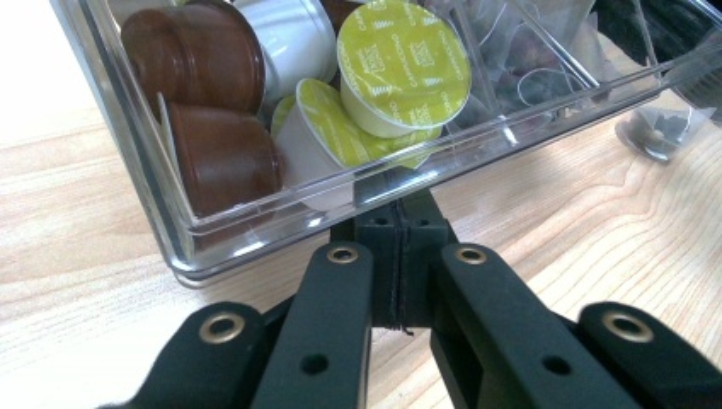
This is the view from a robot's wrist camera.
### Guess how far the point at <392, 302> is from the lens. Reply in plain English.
Estimated at 9.1 centimeters.

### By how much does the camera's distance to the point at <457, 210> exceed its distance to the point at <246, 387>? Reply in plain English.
The point at <457, 210> sits 17.5 centimeters further back.

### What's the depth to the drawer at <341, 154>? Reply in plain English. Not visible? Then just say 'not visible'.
The depth is 11.9 centimeters.

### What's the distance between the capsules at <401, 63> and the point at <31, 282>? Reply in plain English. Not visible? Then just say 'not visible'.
Straight line: 17.5 centimeters.

